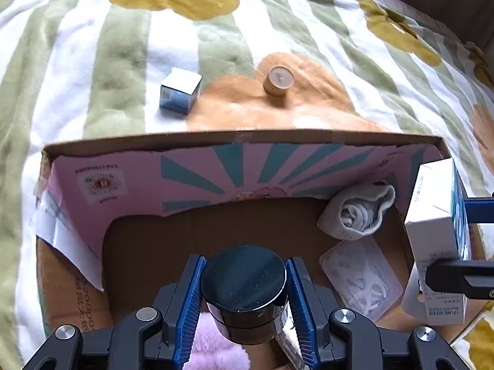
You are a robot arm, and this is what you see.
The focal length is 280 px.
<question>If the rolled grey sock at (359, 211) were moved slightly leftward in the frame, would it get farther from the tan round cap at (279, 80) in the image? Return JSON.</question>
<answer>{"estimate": "no"}</answer>
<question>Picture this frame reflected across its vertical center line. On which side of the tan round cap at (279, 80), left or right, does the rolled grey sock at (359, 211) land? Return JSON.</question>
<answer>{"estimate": "left"}</answer>
